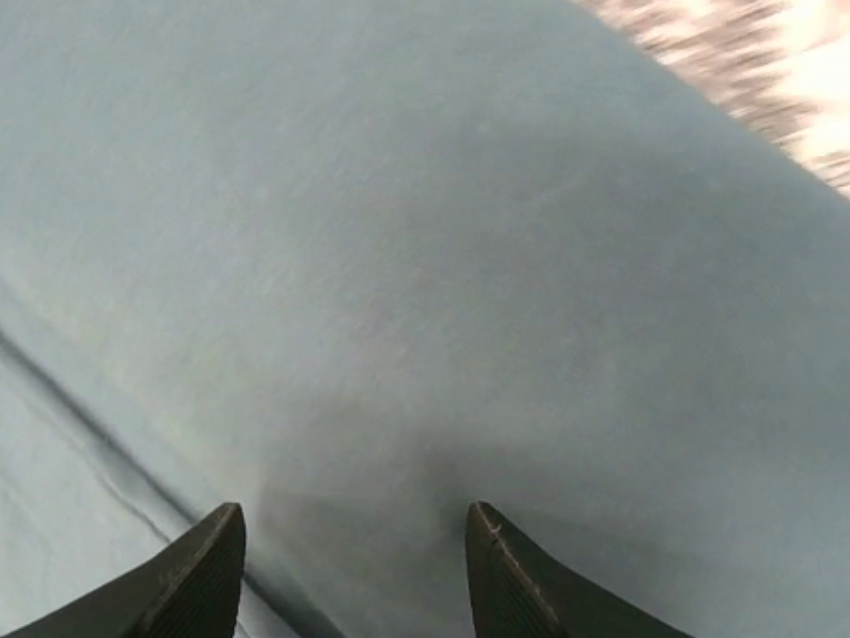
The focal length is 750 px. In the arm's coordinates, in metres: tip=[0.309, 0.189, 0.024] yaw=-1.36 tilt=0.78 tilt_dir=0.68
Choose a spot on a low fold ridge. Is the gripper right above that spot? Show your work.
Low fold ridge: at (323, 606)
Going straight down, the gripper lands at: (379, 501)
Gap right in the picture ~ -0.014 m
Gap up in the picture ~ -0.028 m
Picture right, in the arm's axes = (cos(yaw), sin(yaw)) = (cos(-1.36), sin(-1.36)) = (0.209, -0.978)
Picture up, in the arm's axes = (-sin(yaw), cos(yaw)) = (0.978, 0.209)
Move = gap right * picture right + gap up * picture up = -0.014 * (0.209, -0.978) + (-0.028) * (0.978, 0.209) = (-0.030, 0.008) m
Target = tip + move = (0.309, 0.189) + (-0.030, 0.008) = (0.279, 0.197) m
Distance to move = sqrt((-0.030)**2 + 0.008**2) = 0.031 m
Lined up (within 0.02 m)? 0.031 >= 0.02, so no
